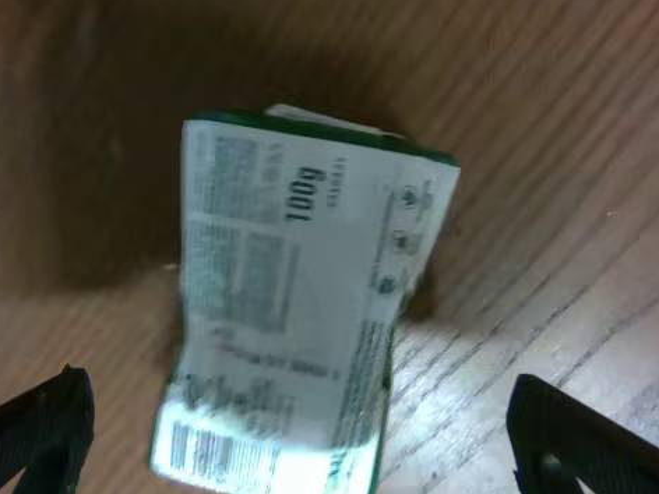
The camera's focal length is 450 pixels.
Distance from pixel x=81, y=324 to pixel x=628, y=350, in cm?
around 15.2 cm
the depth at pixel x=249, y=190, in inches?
around 3.4 in
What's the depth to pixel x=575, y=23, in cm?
around 10.8 cm
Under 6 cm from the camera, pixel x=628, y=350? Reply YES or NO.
NO
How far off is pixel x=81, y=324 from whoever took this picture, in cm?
around 13.0 cm
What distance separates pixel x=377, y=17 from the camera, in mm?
around 109 mm
